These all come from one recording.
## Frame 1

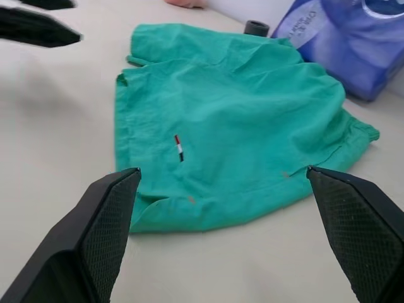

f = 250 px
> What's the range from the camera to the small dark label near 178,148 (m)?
About 0.244 meters.
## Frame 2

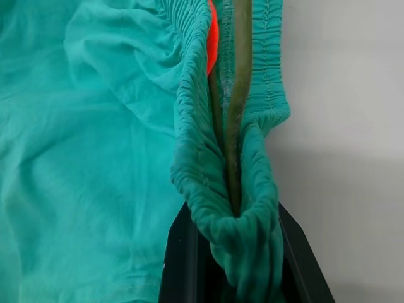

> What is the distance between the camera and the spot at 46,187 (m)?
About 0.126 meters.
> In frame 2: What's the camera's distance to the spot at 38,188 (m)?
About 0.127 meters.
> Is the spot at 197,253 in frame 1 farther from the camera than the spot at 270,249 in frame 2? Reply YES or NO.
YES.
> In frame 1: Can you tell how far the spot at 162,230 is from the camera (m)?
About 0.178 meters.
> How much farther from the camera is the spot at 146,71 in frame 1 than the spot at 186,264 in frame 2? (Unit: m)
0.280 meters.
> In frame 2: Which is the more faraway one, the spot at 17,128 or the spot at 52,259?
The spot at 17,128.
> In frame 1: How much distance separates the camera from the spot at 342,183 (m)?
About 0.079 meters.
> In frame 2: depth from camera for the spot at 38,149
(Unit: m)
About 0.133 meters.
